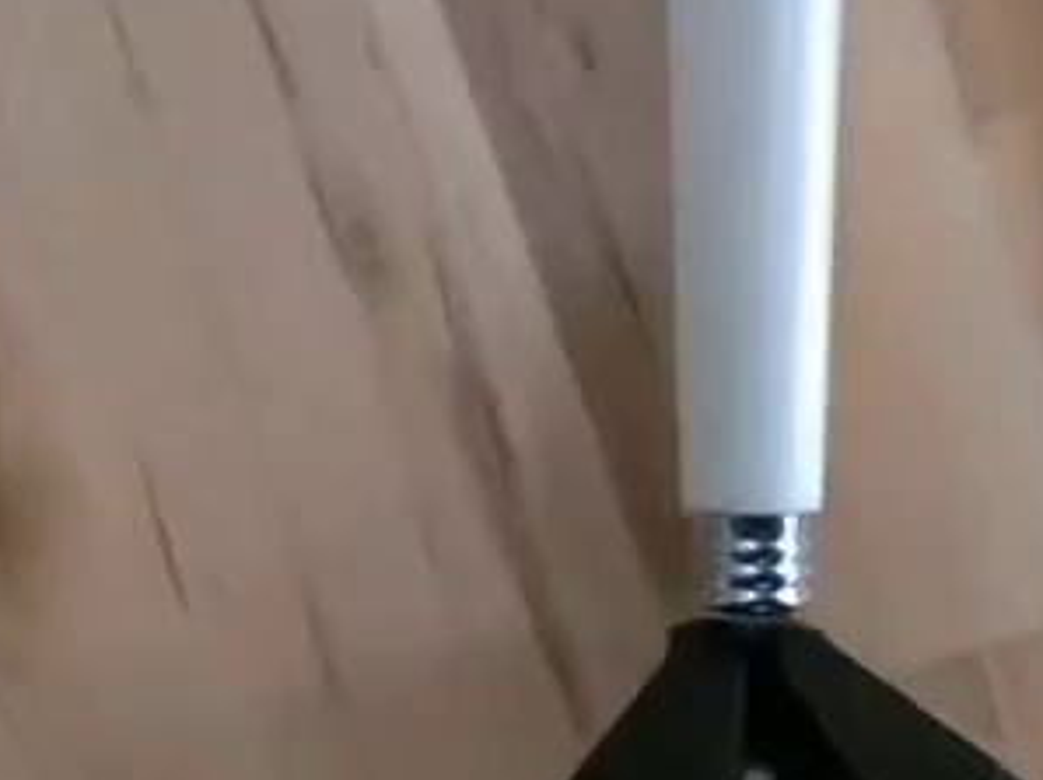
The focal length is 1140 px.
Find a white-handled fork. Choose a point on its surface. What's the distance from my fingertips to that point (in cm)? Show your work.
Where the fingertips would meet: pixel (767, 668), depth ≈ 10.9 cm
White-handled fork: pixel (750, 166), depth ≈ 10.0 cm
Forward = object depth − fingertip depth = 10.0 − 10.9 = -0.9 cm
Right of the fingertips ≈ -0.2 cm
Down from the fingertips ≈ -4.6 cm
Straight-line distance = √(forward² + right² + down²) = √((-0.9)² + (-0.2)² + (-4.6)²) = 4.7 cm
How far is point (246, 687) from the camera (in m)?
0.118
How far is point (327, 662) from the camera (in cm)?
11.7
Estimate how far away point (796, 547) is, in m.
0.104
